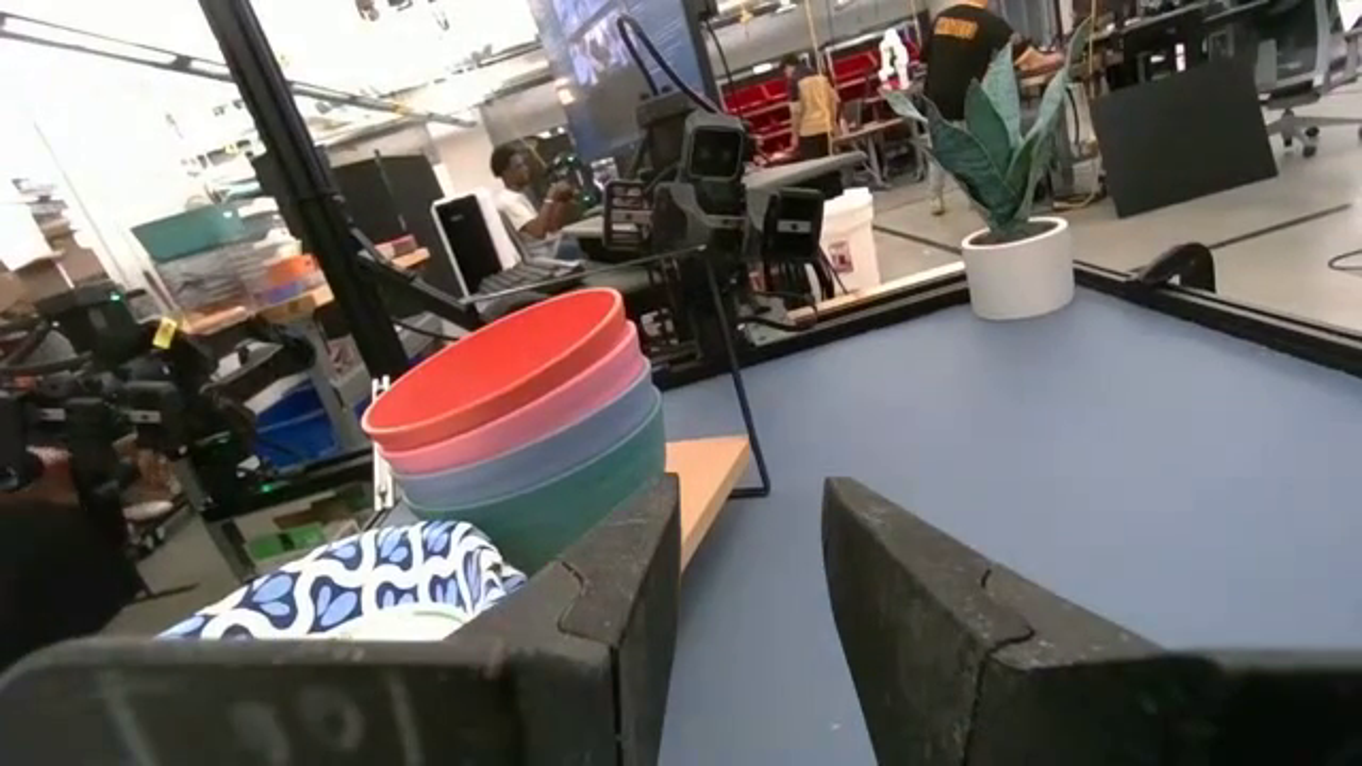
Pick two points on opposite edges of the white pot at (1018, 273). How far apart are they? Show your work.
Real size ≈ 7.8 cm
Edges: (1015, 240), (1029, 316)
Size in pixels = √((1029 − 1015)² + (316 − 240)²) = 77 px
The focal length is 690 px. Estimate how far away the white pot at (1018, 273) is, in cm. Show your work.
Depth = focal length × real size / size in pixels = 690 × 7.8 / 77 = 69.9 cm
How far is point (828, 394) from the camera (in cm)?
64.5
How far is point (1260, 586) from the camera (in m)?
0.30
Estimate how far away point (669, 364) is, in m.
0.80
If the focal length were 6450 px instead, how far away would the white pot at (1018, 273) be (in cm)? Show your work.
Depth = focal length × real size / size in pixels = 6450 × 7.8 / 77 = 653.4 cm
